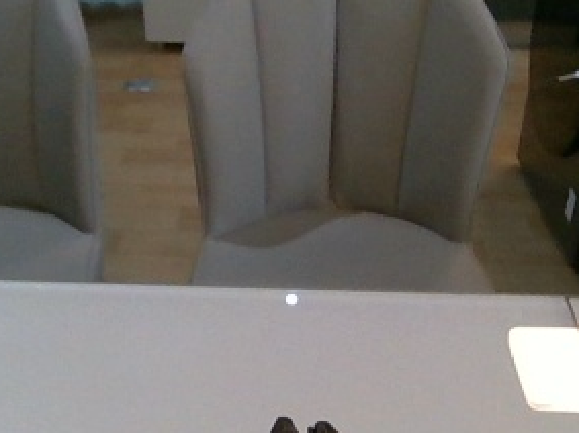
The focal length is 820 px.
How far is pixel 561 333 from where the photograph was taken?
719mm

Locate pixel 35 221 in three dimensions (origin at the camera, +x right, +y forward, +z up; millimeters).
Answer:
(-439, 1387, -9)

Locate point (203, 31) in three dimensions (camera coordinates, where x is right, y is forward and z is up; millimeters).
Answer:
(-126, 1190, 267)

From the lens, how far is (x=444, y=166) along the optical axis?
1.289 metres

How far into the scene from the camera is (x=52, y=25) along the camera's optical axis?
1.196 metres

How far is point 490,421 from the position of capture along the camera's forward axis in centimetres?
62.4

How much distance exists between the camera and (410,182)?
52.72 inches

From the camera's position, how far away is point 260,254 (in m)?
1.316

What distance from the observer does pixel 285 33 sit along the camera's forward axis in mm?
1232

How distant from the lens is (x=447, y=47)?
3.973ft

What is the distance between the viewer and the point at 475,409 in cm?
63.4

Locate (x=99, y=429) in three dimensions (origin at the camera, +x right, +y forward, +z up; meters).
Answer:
(-0.145, 0.605, -0.163)
